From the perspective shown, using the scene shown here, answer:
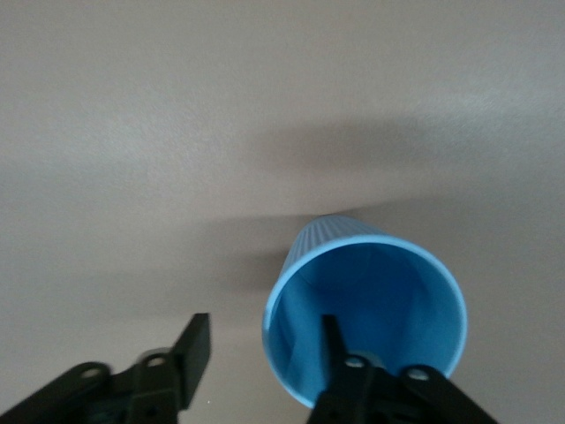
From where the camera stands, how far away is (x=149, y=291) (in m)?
0.23

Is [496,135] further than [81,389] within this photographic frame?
Yes

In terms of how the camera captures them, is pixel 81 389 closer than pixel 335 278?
Yes

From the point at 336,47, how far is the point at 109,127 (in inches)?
5.79

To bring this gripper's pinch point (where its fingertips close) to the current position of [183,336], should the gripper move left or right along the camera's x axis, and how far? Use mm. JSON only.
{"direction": "left", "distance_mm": 30}

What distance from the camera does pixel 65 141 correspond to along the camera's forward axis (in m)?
0.21

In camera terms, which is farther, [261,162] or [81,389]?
[261,162]

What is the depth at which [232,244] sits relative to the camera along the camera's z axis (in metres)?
0.23

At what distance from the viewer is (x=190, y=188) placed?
219 millimetres

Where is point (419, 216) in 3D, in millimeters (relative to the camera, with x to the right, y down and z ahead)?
(88, 1, 225)

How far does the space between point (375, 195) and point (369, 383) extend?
0.451 feet

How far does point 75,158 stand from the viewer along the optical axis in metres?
0.21

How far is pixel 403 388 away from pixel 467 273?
6.16 inches

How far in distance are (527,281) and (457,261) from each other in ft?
0.17

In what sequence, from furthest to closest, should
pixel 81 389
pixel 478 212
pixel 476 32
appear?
pixel 478 212 > pixel 476 32 > pixel 81 389

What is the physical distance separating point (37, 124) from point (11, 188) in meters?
0.04

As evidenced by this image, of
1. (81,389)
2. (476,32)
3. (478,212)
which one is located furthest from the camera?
(478,212)

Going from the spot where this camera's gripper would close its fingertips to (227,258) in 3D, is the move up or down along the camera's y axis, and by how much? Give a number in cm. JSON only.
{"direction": "up", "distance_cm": 3.4}

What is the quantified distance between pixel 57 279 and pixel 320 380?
19.0 centimetres

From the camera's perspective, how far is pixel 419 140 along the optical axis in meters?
0.21

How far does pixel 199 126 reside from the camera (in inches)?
8.33

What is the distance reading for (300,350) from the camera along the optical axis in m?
0.16

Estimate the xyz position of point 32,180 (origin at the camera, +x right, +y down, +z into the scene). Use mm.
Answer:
(-162, -22, 216)

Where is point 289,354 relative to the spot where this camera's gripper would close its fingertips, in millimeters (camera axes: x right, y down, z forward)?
(12, -2, -15)

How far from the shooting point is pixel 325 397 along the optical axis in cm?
9.0

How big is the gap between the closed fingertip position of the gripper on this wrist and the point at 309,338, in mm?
24

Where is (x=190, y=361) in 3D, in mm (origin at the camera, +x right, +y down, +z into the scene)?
(-35, 54, 127)
